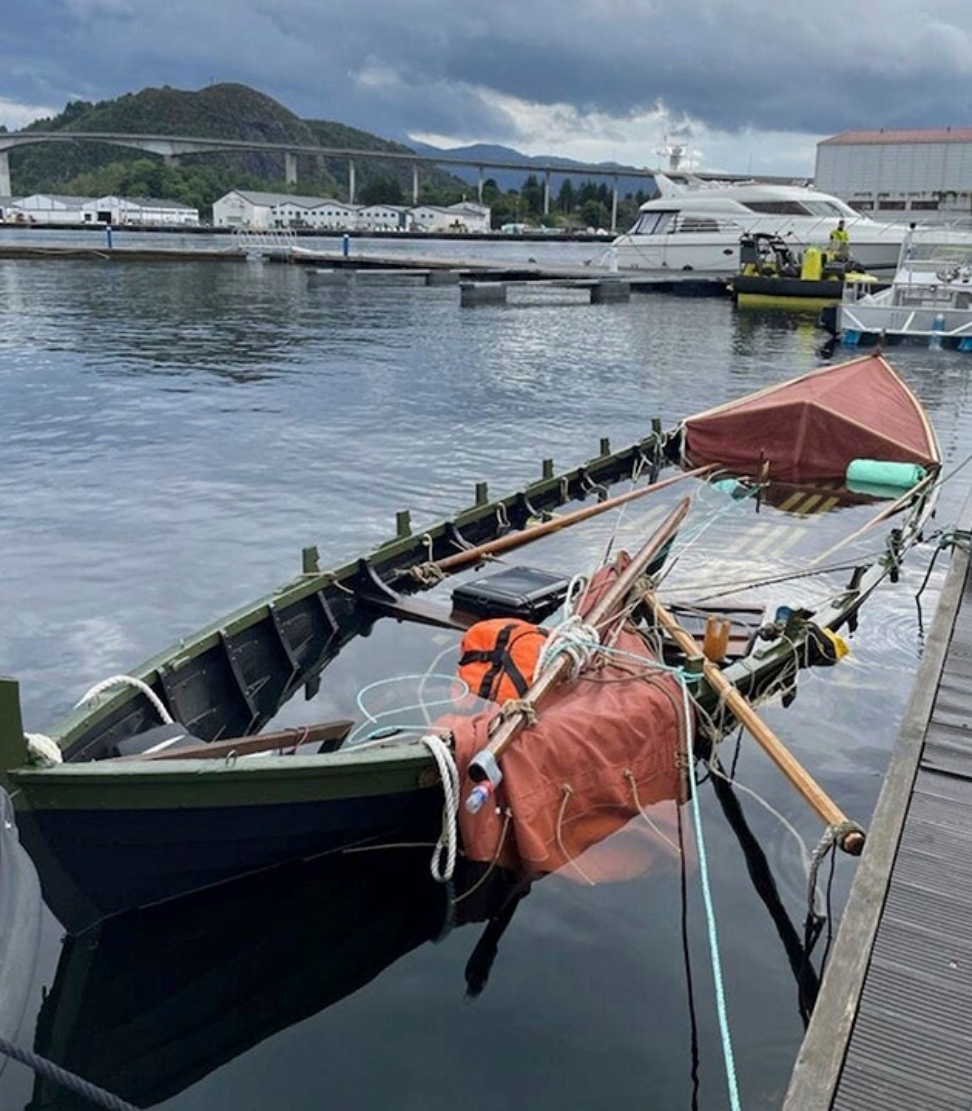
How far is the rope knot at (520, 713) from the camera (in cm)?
752.0
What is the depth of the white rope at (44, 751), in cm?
630.1
